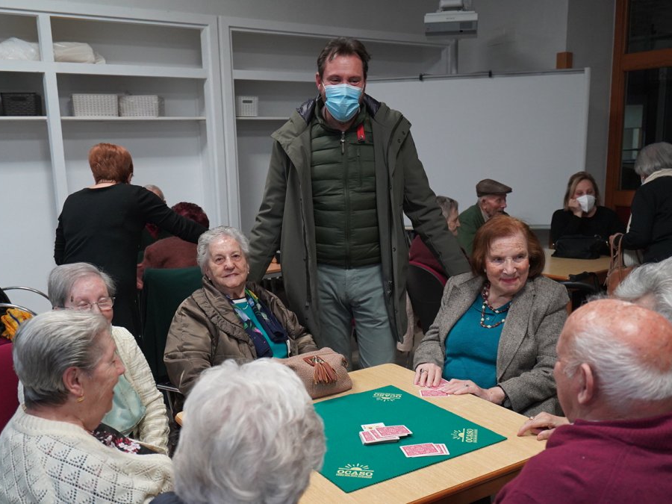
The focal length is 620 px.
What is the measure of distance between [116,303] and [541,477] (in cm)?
261

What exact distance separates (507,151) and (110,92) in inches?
134

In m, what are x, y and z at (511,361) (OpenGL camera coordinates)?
(0.62, -0.39, -2.22)

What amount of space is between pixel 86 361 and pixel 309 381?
2.48ft

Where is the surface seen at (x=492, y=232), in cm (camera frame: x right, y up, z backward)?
(59, 7, -235)

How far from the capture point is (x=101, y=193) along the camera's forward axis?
3132mm

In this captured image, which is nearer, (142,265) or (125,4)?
(142,265)

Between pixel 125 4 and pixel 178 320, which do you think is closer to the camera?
pixel 178 320

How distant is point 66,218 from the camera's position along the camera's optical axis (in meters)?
3.14

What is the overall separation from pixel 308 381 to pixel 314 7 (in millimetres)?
4629

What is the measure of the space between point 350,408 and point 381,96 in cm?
413

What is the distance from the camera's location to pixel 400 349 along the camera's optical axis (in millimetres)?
3577

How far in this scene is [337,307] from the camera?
8.81 ft

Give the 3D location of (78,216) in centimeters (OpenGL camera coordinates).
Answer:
(-129, 18, -312)

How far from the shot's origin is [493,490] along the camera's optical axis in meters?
1.56

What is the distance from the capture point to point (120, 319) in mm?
3224

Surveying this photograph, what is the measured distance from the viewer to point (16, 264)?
190 inches

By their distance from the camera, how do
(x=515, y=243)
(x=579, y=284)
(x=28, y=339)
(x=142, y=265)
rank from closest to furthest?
(x=28, y=339) → (x=515, y=243) → (x=579, y=284) → (x=142, y=265)

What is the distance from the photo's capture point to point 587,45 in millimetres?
5767

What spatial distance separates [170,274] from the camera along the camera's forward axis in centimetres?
300

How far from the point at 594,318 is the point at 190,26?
15.3 feet

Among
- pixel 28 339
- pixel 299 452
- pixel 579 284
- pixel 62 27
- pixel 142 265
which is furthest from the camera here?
pixel 62 27

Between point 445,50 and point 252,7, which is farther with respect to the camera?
point 445,50
